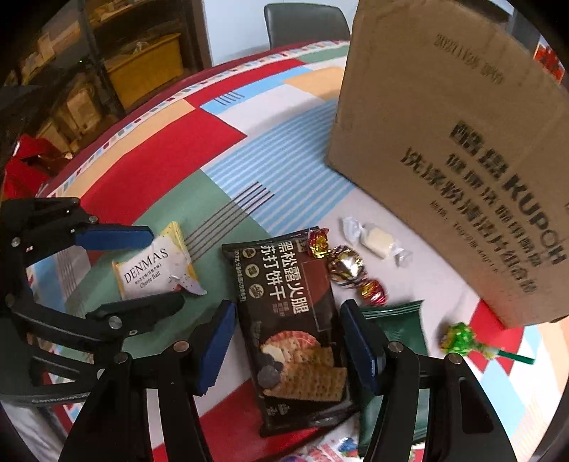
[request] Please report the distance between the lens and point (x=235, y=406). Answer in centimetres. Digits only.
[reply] 10.2
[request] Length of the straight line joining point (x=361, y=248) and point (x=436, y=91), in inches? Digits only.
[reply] 4.3
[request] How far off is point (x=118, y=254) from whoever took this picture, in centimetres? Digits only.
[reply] 13.8
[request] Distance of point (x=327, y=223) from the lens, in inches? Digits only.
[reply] 5.9
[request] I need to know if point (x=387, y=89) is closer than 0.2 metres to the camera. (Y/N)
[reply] Y
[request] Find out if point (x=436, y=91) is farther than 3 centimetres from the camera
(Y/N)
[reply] Y
